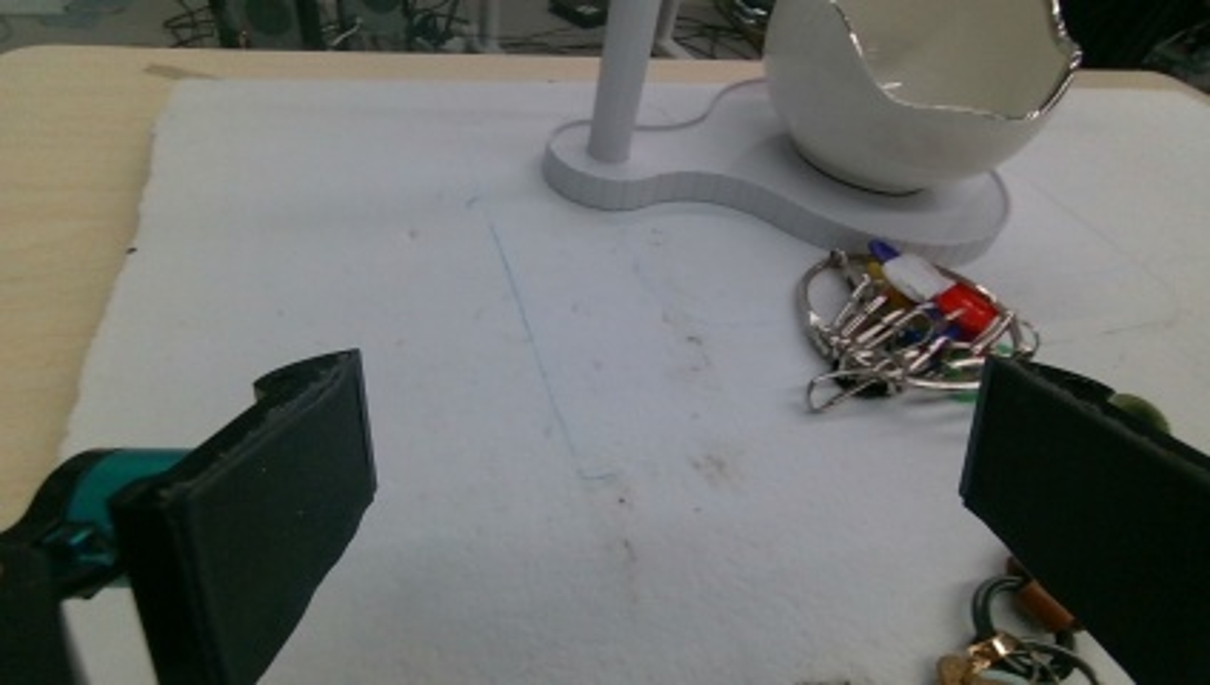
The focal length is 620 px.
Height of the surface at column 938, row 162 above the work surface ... 4.5 centimeters
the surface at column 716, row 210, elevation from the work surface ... 0.0 centimeters
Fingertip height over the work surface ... 7.9 centimeters
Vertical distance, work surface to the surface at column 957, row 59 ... 6.2 centimeters
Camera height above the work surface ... 16.4 centimeters
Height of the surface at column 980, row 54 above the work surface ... 6.9 centimeters
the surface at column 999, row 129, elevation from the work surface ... 6.5 centimeters
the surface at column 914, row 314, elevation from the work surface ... 2.1 centimeters
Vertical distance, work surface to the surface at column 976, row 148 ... 5.5 centimeters
